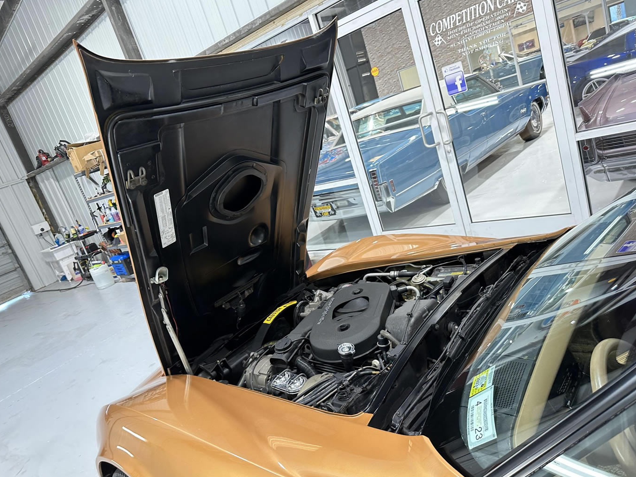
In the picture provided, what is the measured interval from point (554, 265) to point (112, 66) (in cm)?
139

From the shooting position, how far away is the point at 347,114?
14.1 ft

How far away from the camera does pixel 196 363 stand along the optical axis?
1.72 metres

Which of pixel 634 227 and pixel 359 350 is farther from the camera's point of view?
pixel 359 350

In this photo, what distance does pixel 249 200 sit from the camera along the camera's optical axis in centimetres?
175

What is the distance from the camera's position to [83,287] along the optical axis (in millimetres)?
7763

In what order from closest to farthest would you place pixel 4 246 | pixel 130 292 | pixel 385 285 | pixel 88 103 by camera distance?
1. pixel 385 285
2. pixel 130 292
3. pixel 88 103
4. pixel 4 246

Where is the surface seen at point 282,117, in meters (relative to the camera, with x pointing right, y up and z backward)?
(-0.14, 0.47, -1.62)

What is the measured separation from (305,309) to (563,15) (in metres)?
2.64

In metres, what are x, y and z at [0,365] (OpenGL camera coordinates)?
(-3.63, -1.45, -4.74)

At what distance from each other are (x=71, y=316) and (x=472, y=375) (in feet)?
20.7

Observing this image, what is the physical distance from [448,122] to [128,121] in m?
3.04

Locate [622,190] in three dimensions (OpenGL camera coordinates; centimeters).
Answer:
(241, 38, -328)

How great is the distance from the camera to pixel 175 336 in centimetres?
157

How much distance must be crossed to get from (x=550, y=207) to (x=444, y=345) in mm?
2620

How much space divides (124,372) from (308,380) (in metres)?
2.68

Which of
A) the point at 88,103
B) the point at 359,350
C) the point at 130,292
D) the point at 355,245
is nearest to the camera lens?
the point at 359,350

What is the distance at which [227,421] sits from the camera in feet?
4.10

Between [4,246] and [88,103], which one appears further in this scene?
[4,246]

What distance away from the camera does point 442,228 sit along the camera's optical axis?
407 centimetres

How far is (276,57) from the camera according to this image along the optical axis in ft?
4.63

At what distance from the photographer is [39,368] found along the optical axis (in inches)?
168
